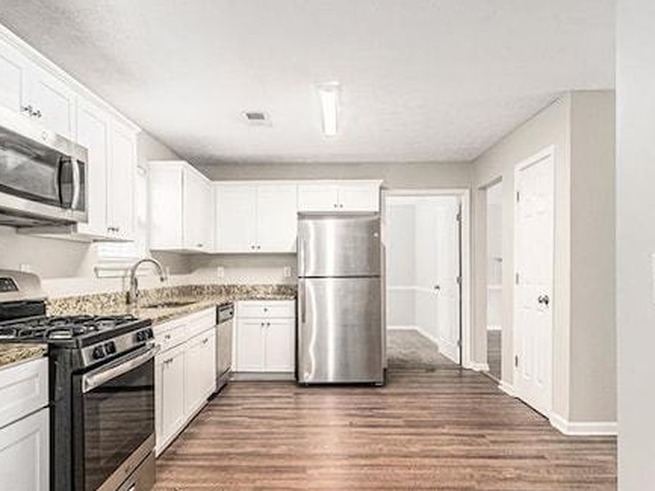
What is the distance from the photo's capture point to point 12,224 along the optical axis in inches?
101

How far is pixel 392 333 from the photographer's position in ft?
31.7

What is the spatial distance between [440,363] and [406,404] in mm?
2042

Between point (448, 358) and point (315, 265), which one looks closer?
point (315, 265)

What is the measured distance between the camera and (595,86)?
3.64m

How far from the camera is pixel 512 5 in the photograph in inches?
99.6

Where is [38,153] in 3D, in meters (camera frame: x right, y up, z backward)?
(-1.28, 0.41, -2.27)

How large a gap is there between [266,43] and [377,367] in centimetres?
336

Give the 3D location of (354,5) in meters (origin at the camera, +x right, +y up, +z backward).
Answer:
(0.12, 1.12, -2.49)

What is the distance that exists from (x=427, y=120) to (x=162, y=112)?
7.00 feet

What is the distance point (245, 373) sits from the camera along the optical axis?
5408mm

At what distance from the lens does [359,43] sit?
2.89 m

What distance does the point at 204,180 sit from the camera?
215 inches

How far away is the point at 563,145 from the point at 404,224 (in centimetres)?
656

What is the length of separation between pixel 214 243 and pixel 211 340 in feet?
5.20

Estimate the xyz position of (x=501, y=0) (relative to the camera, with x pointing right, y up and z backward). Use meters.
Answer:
(0.80, 1.12, -2.49)

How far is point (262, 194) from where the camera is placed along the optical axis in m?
5.74

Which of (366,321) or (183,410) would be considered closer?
(183,410)

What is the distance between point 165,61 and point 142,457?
87.3 inches

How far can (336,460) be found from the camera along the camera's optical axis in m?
3.07

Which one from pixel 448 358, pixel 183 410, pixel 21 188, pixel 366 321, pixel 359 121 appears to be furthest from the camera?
pixel 448 358

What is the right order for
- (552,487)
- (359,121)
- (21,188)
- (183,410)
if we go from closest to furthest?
(21,188)
(552,487)
(183,410)
(359,121)

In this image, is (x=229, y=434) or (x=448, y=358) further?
(x=448, y=358)
